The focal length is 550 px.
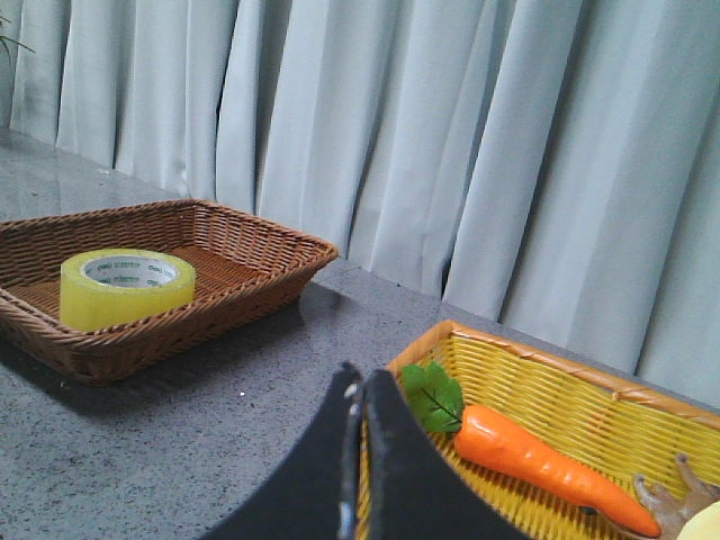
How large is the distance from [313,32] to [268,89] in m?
0.123

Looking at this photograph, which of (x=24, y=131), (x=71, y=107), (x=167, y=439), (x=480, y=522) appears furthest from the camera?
(x=24, y=131)

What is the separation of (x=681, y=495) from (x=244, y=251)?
19.97 inches

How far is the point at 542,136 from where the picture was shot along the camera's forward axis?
0.635 m

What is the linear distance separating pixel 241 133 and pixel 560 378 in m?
0.596

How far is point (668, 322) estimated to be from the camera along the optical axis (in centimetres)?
61.8

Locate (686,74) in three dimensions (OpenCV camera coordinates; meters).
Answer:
(0.318, -0.181, 0.548)

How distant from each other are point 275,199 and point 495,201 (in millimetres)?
354

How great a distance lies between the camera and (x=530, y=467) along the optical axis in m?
0.388

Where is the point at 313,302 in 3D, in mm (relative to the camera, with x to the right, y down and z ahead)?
(-60, 52, 649)

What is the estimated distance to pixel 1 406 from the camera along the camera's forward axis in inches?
15.17

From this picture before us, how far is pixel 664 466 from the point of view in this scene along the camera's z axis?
424 millimetres

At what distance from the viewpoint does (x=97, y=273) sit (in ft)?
1.626

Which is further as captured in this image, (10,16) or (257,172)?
(10,16)

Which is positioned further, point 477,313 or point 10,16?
point 10,16

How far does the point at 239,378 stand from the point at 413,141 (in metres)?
0.367

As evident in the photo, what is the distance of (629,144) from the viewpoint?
0.579 meters

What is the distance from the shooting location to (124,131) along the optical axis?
1033 millimetres

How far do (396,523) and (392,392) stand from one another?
0.118ft

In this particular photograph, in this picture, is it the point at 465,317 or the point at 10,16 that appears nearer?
the point at 465,317

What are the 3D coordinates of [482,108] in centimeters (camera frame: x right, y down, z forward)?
(14.1, -18.0, 66.4)

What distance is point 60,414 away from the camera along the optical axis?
39.0 centimetres

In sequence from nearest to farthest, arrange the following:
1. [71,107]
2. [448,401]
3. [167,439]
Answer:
[167,439] → [448,401] → [71,107]
